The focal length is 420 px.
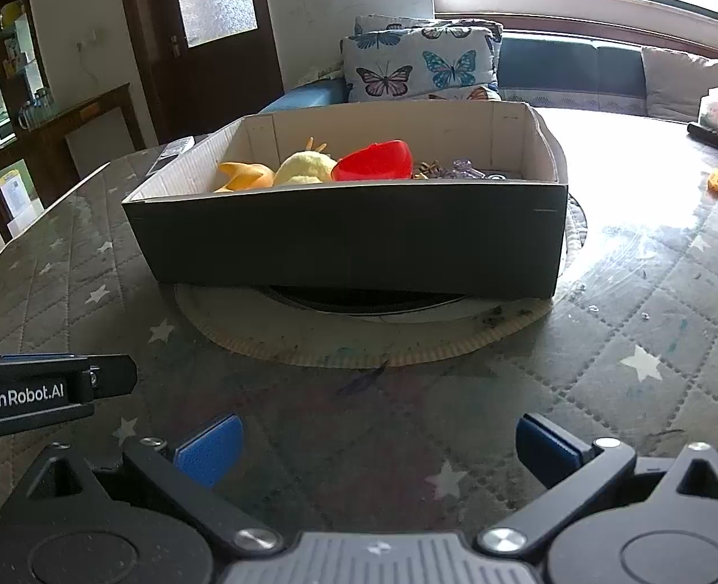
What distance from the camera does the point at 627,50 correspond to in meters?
1.340

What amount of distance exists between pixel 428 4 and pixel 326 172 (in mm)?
1806

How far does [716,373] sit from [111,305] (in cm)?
41.9

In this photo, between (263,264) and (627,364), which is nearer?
(627,364)

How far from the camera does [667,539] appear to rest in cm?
4.3

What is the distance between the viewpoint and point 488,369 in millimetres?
200

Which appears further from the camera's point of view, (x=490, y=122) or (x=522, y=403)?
(x=490, y=122)

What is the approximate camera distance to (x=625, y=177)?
0.343m

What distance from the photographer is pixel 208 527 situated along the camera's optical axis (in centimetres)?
5.6

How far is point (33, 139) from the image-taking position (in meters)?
1.515

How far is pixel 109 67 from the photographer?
1891 mm

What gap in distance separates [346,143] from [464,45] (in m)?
1.338

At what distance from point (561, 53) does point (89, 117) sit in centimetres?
227.8

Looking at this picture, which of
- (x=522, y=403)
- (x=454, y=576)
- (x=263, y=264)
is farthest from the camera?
(x=263, y=264)

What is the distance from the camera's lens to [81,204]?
1.838ft

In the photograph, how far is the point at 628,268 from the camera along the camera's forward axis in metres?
0.233

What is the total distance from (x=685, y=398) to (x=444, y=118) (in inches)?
11.11

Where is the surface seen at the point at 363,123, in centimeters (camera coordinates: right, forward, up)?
(0.3, 35.8, 15.1)

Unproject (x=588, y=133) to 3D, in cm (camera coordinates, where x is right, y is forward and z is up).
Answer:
(29.2, 45.9, 20.8)

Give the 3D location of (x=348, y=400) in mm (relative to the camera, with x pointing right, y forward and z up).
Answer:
(-5, 202, -53)

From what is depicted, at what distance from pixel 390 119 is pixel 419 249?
0.189 m

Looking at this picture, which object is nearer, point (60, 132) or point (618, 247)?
point (618, 247)

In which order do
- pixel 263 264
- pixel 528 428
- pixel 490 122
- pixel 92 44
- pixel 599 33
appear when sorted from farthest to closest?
pixel 92 44, pixel 599 33, pixel 490 122, pixel 263 264, pixel 528 428
